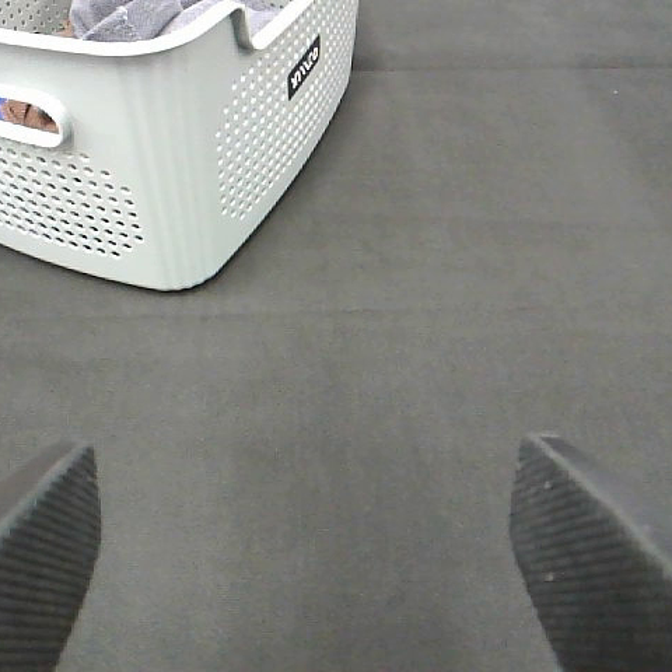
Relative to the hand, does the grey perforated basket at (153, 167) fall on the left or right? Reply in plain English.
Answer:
Horizontally, the grey perforated basket at (153, 167) is offset from the gripper to the left.
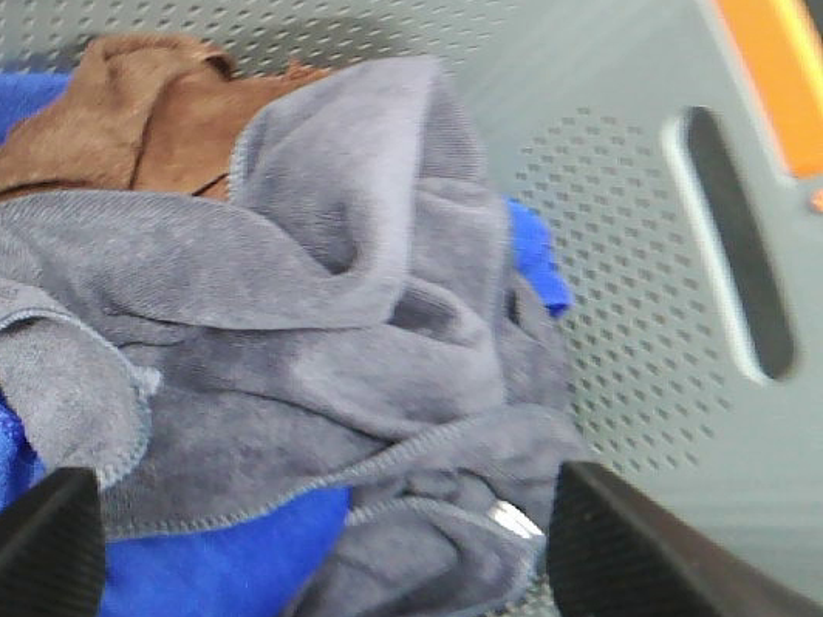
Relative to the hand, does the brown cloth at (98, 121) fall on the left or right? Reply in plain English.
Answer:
Horizontally, the brown cloth at (98, 121) is offset from the gripper to the left.
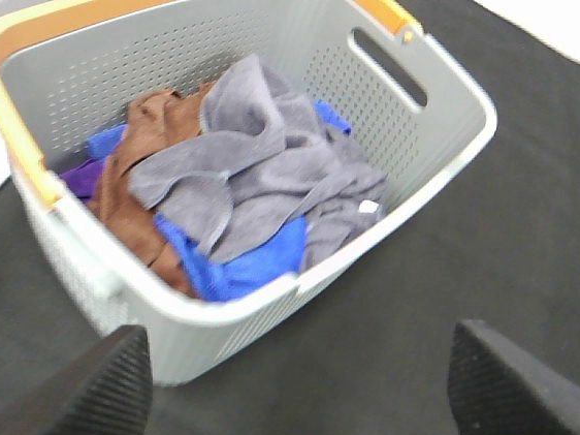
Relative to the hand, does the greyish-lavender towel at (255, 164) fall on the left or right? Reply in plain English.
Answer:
Horizontally, the greyish-lavender towel at (255, 164) is offset from the gripper to the left.
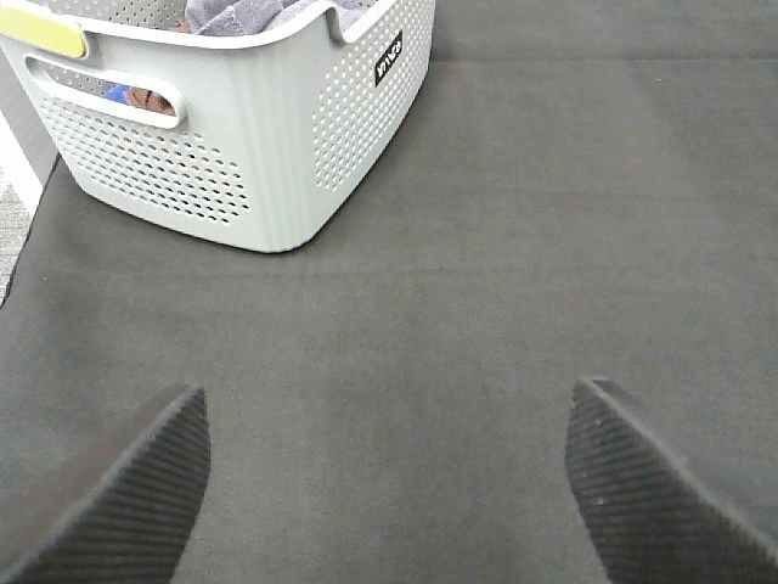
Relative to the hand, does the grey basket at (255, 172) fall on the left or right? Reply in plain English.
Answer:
Horizontally, the grey basket at (255, 172) is offset from the gripper to the left.
